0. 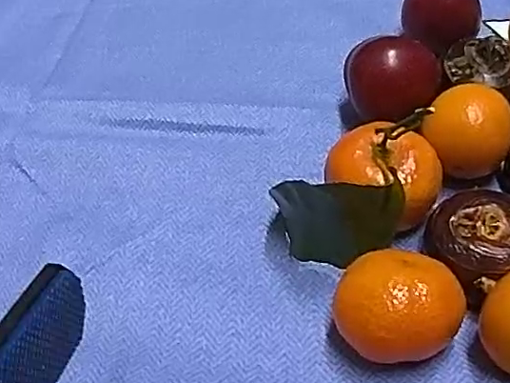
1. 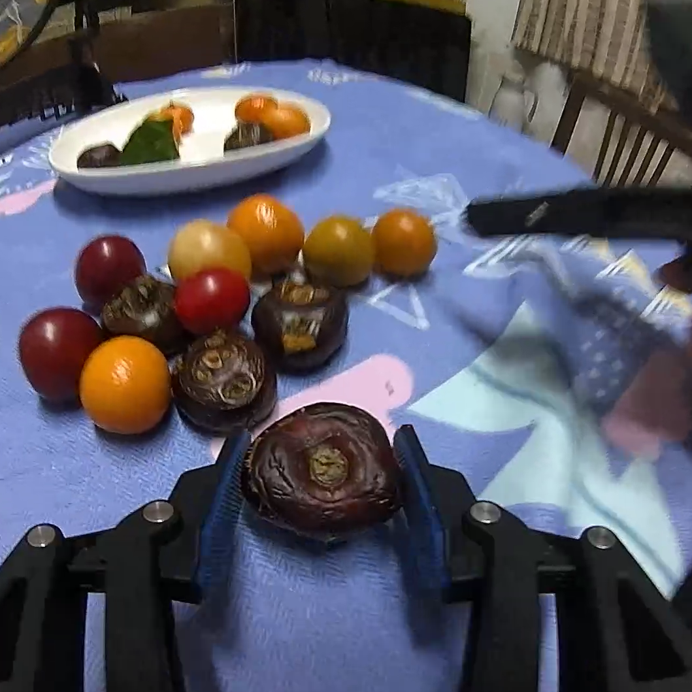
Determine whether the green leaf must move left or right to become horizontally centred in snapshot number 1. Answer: Right.
